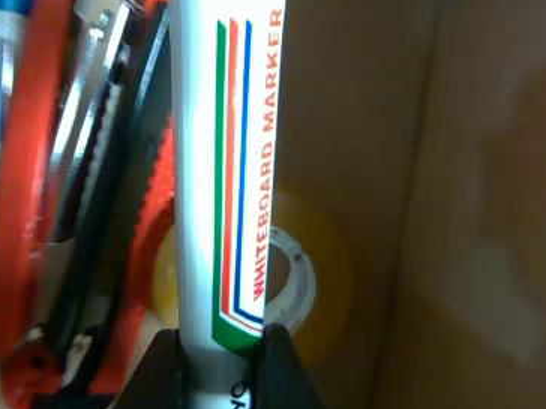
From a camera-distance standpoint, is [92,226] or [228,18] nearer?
[228,18]

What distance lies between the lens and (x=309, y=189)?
14.6cm

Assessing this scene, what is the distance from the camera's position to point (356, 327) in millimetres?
155

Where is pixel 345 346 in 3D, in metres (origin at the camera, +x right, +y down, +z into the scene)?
(0.022, 0.044, 0.156)

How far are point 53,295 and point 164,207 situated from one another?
0.037m

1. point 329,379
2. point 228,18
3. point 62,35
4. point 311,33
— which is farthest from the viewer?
point 329,379

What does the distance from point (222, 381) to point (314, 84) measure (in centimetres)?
8.9

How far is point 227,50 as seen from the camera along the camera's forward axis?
0.063m

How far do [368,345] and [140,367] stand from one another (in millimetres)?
96

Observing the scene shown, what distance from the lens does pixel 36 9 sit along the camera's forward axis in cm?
11.4

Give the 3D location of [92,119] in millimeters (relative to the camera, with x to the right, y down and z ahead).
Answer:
(-45, -21, 116)

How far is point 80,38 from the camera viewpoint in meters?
0.114

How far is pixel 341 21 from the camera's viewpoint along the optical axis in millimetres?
137

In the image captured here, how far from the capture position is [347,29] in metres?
0.138

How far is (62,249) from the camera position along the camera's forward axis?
0.120m

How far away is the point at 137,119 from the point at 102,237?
0.102 ft

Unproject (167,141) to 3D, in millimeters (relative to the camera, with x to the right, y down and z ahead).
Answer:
(-27, -16, 121)

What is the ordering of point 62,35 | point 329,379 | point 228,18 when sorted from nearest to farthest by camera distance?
point 228,18 < point 62,35 < point 329,379

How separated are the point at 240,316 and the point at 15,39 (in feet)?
0.310

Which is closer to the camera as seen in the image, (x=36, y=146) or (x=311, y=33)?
(x=36, y=146)

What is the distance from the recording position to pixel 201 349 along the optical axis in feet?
0.256

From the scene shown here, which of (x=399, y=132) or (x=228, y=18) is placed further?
(x=399, y=132)

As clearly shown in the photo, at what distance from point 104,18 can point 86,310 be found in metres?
0.074
